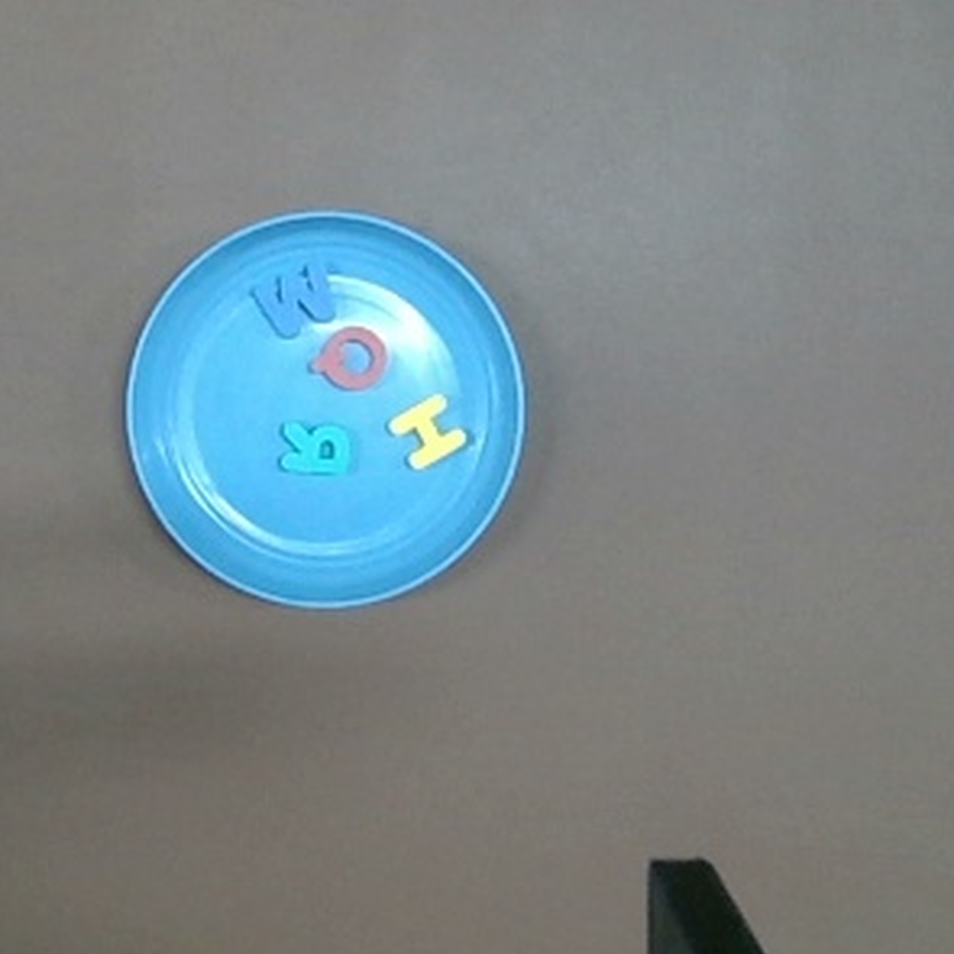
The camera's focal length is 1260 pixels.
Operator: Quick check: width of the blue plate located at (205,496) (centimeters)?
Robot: Probably around 20.0 cm.
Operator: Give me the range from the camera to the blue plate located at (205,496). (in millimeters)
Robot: Close to 641 mm.
